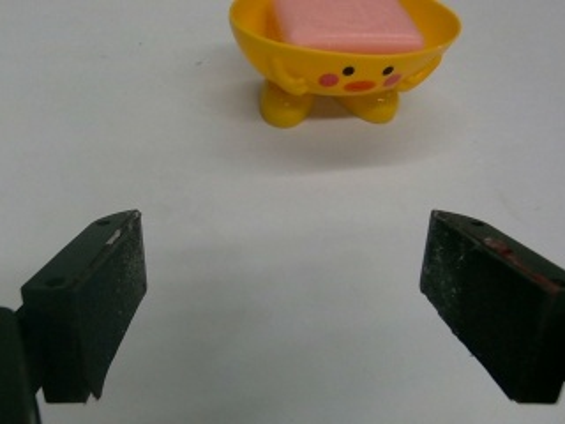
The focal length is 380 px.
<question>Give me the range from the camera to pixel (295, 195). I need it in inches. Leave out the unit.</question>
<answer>8.1</answer>
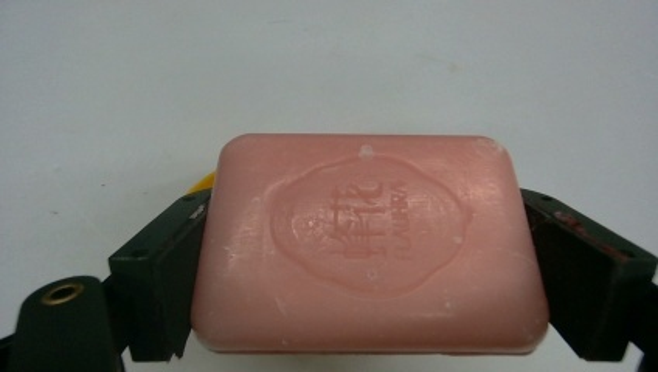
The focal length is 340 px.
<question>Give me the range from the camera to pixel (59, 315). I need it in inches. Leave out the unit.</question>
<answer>2.2</answer>
